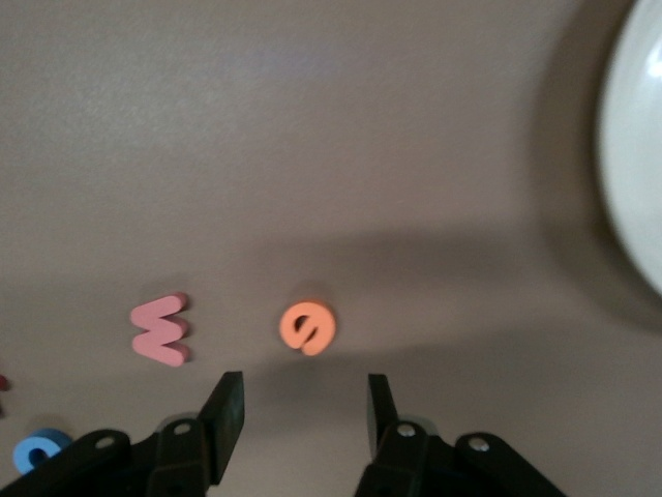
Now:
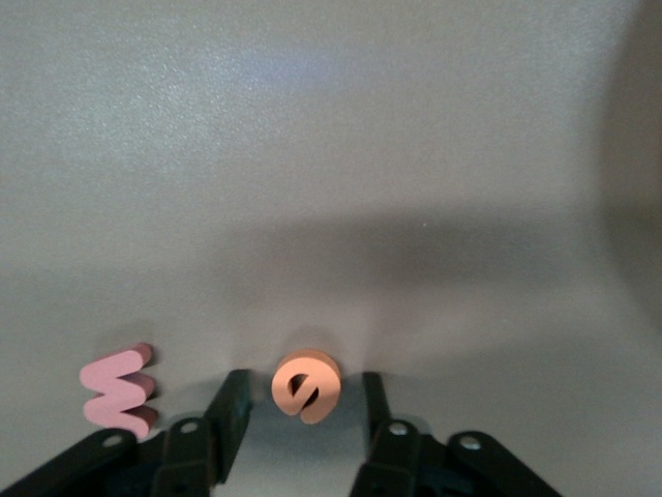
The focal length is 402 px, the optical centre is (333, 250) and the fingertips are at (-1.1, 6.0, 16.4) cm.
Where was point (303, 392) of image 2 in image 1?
[305, 330]
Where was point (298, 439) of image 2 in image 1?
[300, 374]
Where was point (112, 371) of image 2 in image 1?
[155, 312]
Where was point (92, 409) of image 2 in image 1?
[139, 343]
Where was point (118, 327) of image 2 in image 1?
[160, 278]
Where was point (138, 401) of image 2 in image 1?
[175, 336]
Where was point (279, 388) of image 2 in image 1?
[286, 327]
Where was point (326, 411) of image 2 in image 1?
[323, 345]
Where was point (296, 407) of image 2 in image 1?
[299, 342]
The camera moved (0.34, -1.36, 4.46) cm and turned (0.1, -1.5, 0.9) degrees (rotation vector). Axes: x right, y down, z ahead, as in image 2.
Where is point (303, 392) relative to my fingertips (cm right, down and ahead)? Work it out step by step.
Match in image 1: (305, 330)
Lens distortion: small
Corrected for the turn = (305, 330) rotated by (-0.1, 1.5, -0.9) degrees = (317, 331)
Parallax in y = 331 - 392 = -61 px
Pixels from centre = 331 - 250 = 81 px
Depth = (focal length * move down - pixels from centre * move ahead) / parallax = (402 * (-1.36) - 81 * 4.46) / (-61) = (-546.72 - 361.26) / (-61) = -907.98 / (-61) = 14.9 cm
Right of the camera = (x - centre x) * depth / focal length = (303 - 333) * 14.9 / 402 = -1.1 cm
Down from the camera = (y - centre y) * depth / focal length = (392 - 250) * 14.9 / 402 = 5.3 cm
Offset = (right, down, depth) - fingertips = (-1.1, 5.3, 14.9) - (-1.1, 6.0, 16.4) = (0.0, -0.7, -1.5) cm
Between the fingers? yes
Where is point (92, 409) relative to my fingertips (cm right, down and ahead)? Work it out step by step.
Match in image 1: (139, 343)
Lens distortion: small
Corrected for the turn = (139, 343) rotated by (-0.1, 1.5, -0.9) degrees = (153, 346)
Parallax in y = 346 - 409 = -63 px
Pixels from centre = 346 - 250 = 96 px
Depth = (focal length * move down - pixels from centre * move ahead) / parallax = (402 * (-1.36) - 96 * 4.46) / (-63) = (-546.72 - 428.16) / (-63) = -974.88 / (-63) = 15.5 cm
Right of the camera = (x - centre x) * depth / focal length = (92 - 333) * 15.5 / 402 = -9.3 cm
Down from the camera = (y - centre y) * depth / focal length = (409 - 250) * 15.5 / 402 = 6.1 cm
Offset = (right, down, depth) - fingertips = (-9.3, 6.1, 15.5) - (-1.1, 6.0, 16.4) = (-8.2, 0.1, -0.9) cm
Between the fingers? no
